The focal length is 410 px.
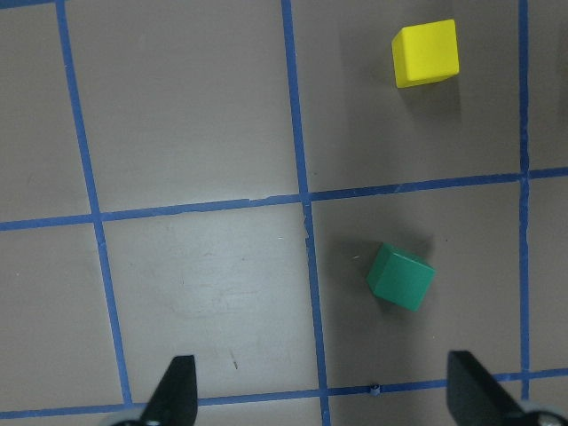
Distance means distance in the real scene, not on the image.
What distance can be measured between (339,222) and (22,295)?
1.259 feet

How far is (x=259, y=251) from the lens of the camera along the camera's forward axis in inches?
18.57

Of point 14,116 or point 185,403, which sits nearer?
point 185,403

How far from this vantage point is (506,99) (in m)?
0.44

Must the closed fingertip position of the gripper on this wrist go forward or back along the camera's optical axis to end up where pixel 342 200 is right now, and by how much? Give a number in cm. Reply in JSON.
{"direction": "forward", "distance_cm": 29.9}

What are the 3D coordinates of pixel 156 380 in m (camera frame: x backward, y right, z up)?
(-0.501, -0.158, -0.202)

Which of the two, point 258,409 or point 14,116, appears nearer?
point 14,116

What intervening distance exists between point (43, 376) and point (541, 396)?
0.60m

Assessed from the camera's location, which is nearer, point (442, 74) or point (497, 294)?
point (442, 74)

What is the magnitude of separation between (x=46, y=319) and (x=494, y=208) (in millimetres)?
536

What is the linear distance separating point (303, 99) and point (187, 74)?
127 millimetres

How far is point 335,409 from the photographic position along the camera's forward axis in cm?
50.1

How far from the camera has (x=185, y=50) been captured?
0.44 meters

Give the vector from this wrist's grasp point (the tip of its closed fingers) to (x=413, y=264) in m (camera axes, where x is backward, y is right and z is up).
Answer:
(-0.258, 0.116, 0.006)

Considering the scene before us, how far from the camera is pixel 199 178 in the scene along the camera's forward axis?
0.46 metres

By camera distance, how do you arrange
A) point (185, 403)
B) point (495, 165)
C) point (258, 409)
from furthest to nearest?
1. point (258, 409)
2. point (495, 165)
3. point (185, 403)

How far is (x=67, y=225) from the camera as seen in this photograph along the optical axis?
0.47 metres

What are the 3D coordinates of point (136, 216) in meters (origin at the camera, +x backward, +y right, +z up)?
(-0.469, -0.171, -0.003)

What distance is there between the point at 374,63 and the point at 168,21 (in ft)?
0.73

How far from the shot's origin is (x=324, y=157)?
453 millimetres

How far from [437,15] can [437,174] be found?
0.541 ft

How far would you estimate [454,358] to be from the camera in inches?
5.47

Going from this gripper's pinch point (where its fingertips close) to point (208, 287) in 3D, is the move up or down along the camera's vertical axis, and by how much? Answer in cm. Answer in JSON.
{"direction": "down", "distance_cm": 2.8}

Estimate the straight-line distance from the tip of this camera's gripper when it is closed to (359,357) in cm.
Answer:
35.6

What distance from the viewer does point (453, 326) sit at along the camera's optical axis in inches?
18.89

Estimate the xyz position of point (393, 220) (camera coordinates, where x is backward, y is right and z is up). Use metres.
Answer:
(-0.462, 0.120, -0.007)

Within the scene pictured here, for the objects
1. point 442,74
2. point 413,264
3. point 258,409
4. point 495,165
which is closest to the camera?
point 442,74
